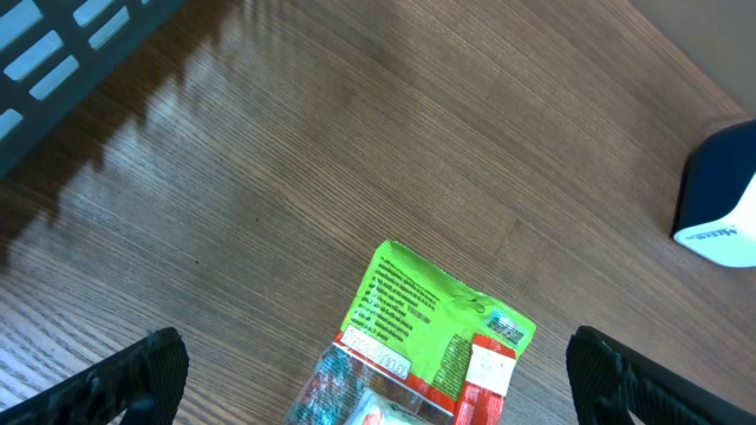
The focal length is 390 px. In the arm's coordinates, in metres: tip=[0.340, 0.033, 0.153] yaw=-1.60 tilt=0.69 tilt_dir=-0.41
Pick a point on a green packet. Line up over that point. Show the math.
Green packet: pixel (418, 313)
Spot straight below the gripper: (301, 306)
Gap right in the image ≈ 0.073 m
Gap up in the image ≈ -0.004 m
Image right, in the arm's axes = (cos(yaw), sin(yaw)) = (cos(-1.60), sin(-1.60)) = (-0.029, -1.000)
Image up, in the arm's axes = (-sin(yaw), cos(yaw)) = (1.000, -0.029)
Move = gap right × image right + gap up × image up = 0.073 × (-0.029, -1.000) + (-0.004) × (1.000, -0.029) = (-0.006, -0.073) m
Goal = tip + move = (0.340, 0.033) + (-0.006, -0.073) = (0.334, -0.040) m
Distance to move = √((-0.006)² + (-0.073)²) = 0.073 m
Lined up to begin with (within 0.02 m)? 0.073 ≥ 0.02, so no
